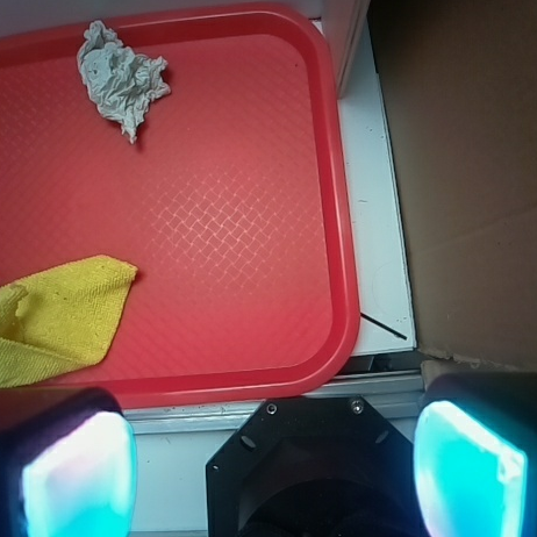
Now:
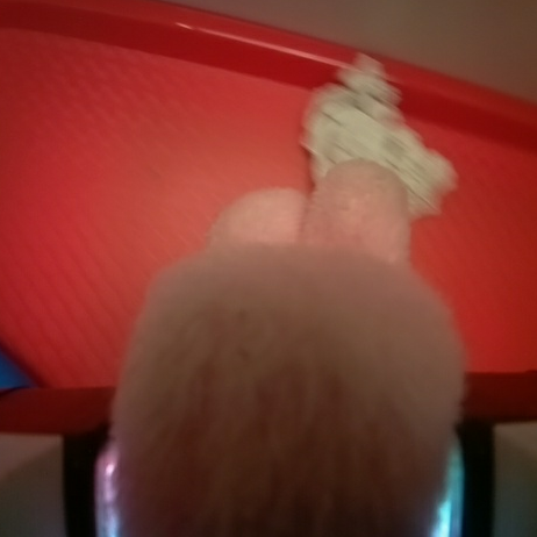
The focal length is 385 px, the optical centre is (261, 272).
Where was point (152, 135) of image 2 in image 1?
[3, 100]
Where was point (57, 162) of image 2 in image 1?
out of view
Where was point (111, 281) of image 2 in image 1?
out of view
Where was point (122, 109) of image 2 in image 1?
out of view
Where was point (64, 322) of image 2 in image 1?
out of view
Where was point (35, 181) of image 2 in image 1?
out of view
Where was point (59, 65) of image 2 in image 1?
out of view
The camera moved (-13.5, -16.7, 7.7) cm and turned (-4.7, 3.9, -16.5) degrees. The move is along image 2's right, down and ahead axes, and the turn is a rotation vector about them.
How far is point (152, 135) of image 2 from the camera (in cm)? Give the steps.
Match in image 1: (3, 100)
Lens distortion: too large to triangulate
Depth by eye: about 22.4 cm
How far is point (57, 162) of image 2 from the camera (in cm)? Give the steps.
Match in image 1: out of view, so can't triangulate
Depth by eye: about 22.0 cm
